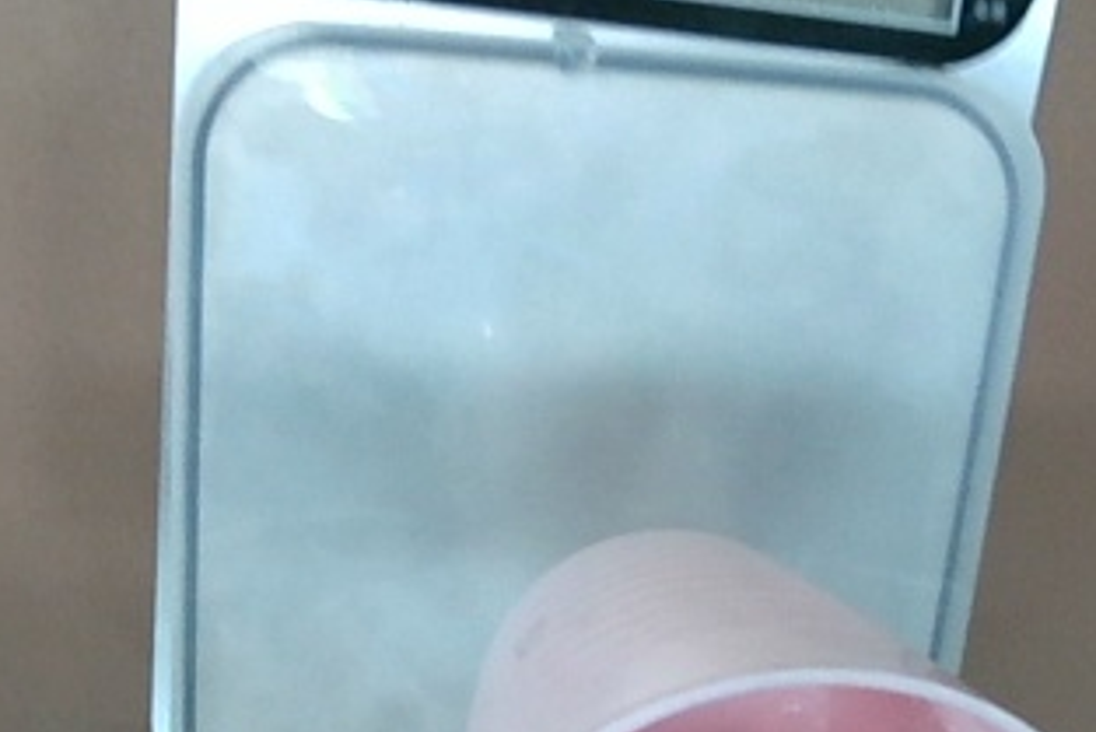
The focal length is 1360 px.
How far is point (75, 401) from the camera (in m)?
0.255
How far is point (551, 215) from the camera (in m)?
0.224
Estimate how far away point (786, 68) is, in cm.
22.4
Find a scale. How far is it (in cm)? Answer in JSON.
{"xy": [618, 15], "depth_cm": 22.5}
